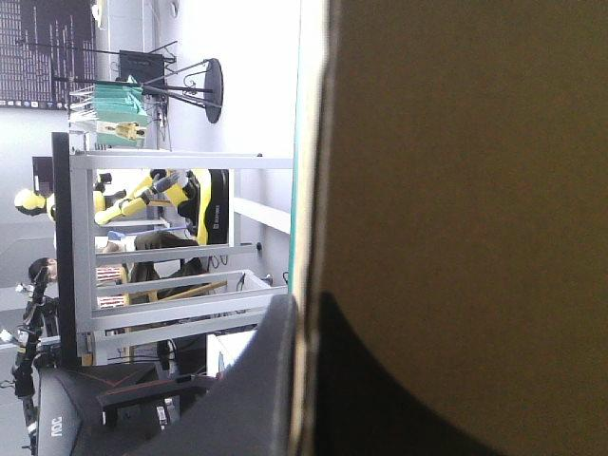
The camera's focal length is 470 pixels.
Operator: Give me the depth of the point at 85,400. (Unit: cm) Answer in JSON.
Robot: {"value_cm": 154}
Operator: Tell me the depth offset from the point at 259,349 to the point at 40,341. (Unit: cm) Answer in JSON.
Robot: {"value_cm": 180}
Operator: Depth reading at the point at 225,233 in cm? Answer in JSON.
Robot: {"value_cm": 317}
Operator: Based on this photo, what's the distance between the point at 225,233 and the point at 259,349 in cm? Answer in JSON.
Robot: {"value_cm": 312}
Operator: Which is the more distant of the point at 177,359 and the point at 116,392? Answer in JSON.
Robot: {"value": "point at 177,359"}
Operator: What distance is the point at 239,364 from the camera at in cm? Answer in JSON.
Robot: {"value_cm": 8}
